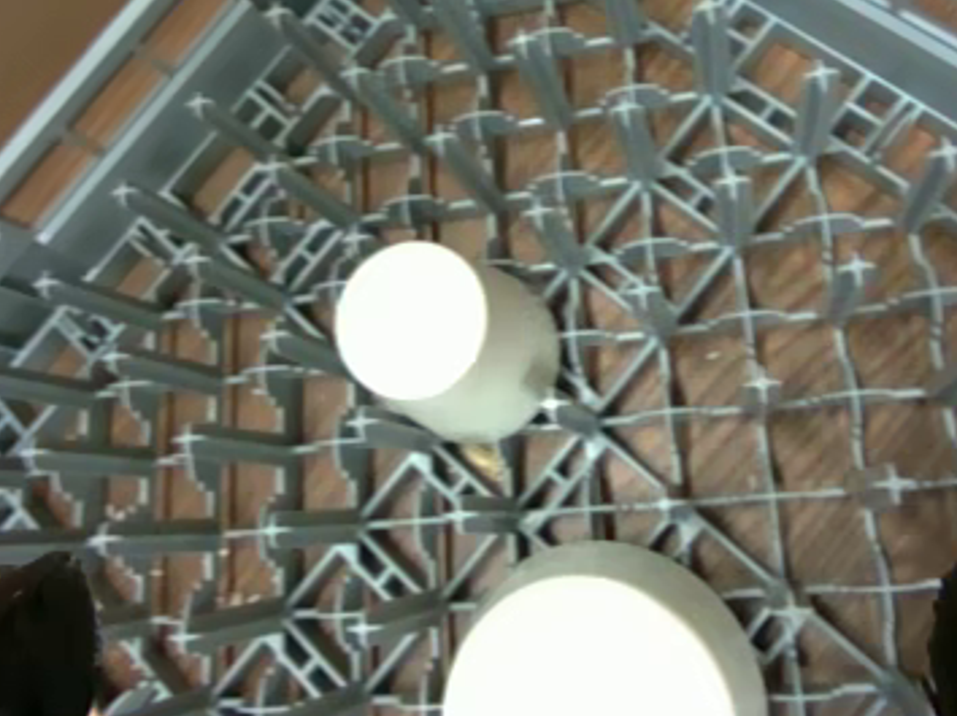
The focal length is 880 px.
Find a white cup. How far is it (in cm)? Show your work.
Pixel: (444, 328)
Opposite edges: (410, 417), (485, 267)
Apparent size = √((485 - 410)² + (417 - 267)²) = 168 px
Physical size ≈ 6.0 cm
Distance = focal length × physical size / apparent size = 880 × 6.0 / 168 = 31.4 cm
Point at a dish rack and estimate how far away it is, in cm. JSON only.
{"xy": [955, 274], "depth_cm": 37.2}
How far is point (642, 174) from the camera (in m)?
0.40
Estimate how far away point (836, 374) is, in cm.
38.1
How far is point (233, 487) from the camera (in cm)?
43.5
